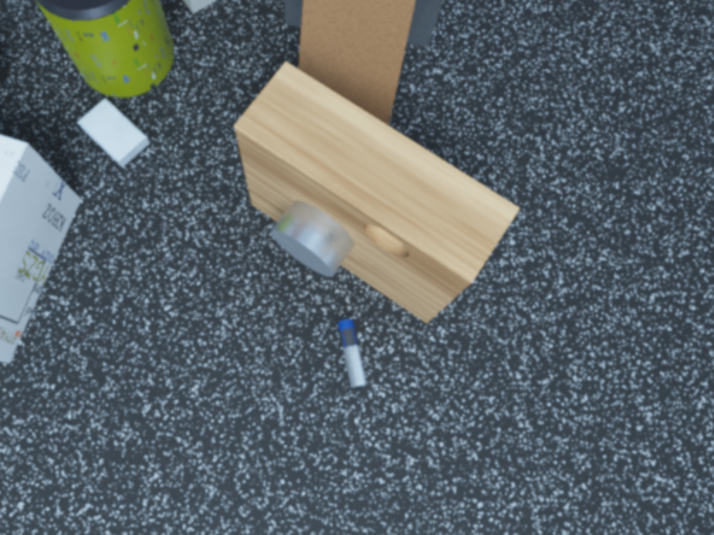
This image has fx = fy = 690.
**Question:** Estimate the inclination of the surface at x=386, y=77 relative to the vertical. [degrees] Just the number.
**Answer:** 22

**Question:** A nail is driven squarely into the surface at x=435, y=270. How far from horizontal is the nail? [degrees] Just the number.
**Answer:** 0

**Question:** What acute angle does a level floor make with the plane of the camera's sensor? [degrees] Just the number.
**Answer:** 14

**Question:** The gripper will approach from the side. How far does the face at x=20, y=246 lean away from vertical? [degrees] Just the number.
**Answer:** 0

